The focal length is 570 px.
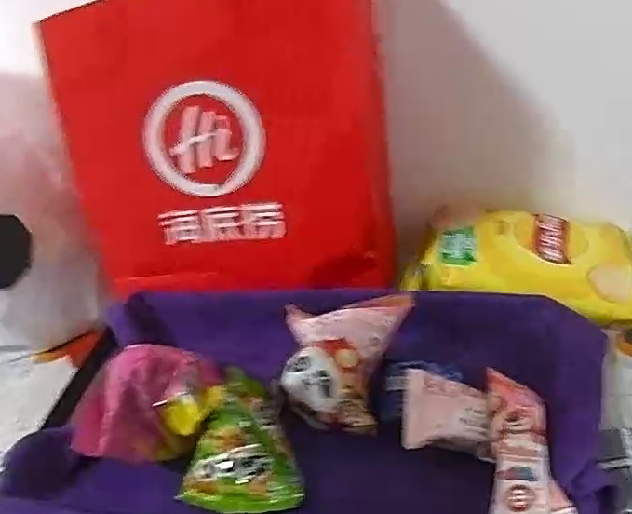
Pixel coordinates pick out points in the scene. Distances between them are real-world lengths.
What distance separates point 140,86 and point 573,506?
1.198ft

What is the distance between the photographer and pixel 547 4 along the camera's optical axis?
0.389 metres

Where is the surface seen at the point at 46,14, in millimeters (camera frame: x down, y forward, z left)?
(-234, 453, 253)

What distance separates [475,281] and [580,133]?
0.536 feet

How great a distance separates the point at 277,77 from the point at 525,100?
8.00 inches

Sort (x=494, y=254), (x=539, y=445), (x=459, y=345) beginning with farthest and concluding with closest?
1. (x=494, y=254)
2. (x=459, y=345)
3. (x=539, y=445)

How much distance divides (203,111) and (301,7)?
9.5 cm

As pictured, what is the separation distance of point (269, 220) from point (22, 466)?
0.231 meters

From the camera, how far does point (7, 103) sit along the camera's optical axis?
456mm

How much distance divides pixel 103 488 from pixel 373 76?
311mm

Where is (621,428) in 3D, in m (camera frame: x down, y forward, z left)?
(0.096, 0.292, -0.179)

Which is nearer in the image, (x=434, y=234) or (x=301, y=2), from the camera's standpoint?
(x=301, y=2)

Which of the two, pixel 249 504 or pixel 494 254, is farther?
pixel 494 254

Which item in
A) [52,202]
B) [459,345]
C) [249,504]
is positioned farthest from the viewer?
[52,202]

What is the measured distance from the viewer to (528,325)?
1.179ft

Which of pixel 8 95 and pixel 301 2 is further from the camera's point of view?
pixel 8 95

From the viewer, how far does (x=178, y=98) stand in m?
0.374

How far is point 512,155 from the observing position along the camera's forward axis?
0.459 metres

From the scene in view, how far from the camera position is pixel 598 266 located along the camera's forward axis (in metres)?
0.398

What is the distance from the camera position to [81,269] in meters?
0.475

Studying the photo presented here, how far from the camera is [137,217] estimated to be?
1.408 ft

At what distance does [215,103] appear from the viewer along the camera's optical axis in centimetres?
37.1

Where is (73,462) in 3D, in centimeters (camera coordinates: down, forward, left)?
(12.1, 34.0, 16.6)
